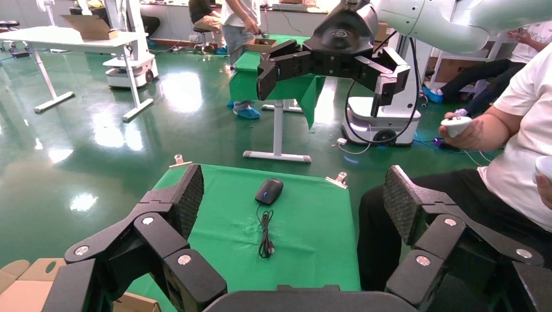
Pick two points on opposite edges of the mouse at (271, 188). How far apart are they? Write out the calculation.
True size ~ 9.3 cm
Endpoints: (262, 204), (277, 178)
Apparent size = sqrt((277 - 262)**2 + (204 - 178)**2) = 30 px
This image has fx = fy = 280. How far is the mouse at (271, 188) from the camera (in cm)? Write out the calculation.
Distance from the camera = focal length * true size / apparent size = 280 * 9.3 / 30 = 86.8 cm
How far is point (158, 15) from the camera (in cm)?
397.4
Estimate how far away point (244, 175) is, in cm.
92.2
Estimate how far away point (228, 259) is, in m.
0.663
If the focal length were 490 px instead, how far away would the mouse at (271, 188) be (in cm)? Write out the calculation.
Distance from the camera = focal length * true size / apparent size = 490 * 9.3 / 30 = 151.9 cm
